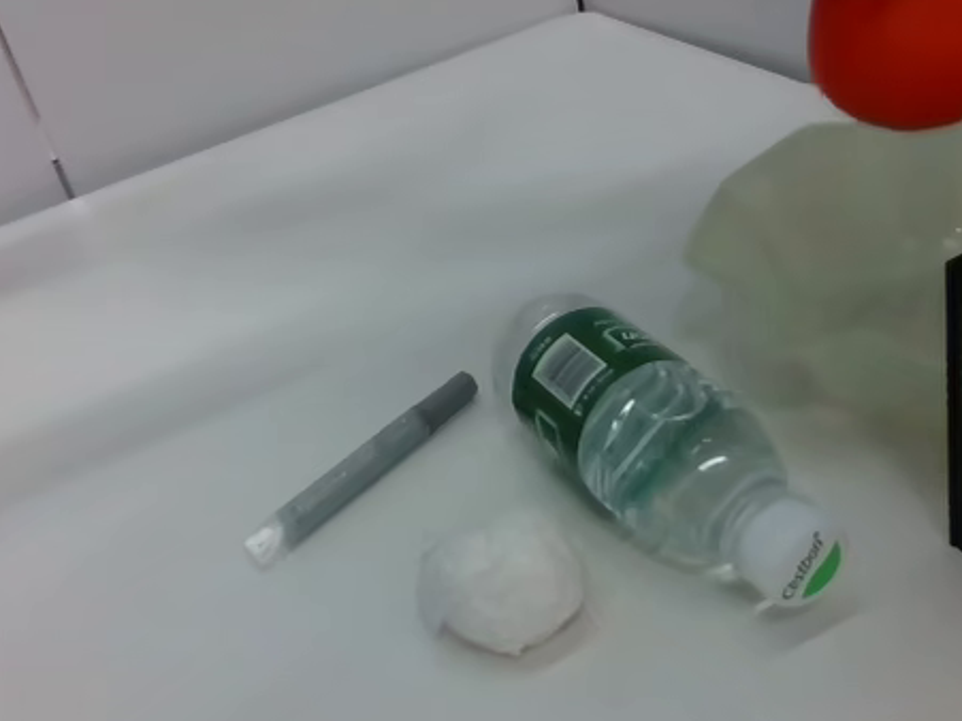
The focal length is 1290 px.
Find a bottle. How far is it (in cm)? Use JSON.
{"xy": [660, 446], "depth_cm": 44.2}
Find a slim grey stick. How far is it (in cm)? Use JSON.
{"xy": [414, 427], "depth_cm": 54.5}
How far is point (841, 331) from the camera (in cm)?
55.4
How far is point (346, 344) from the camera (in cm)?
63.8
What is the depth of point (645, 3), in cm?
92.0
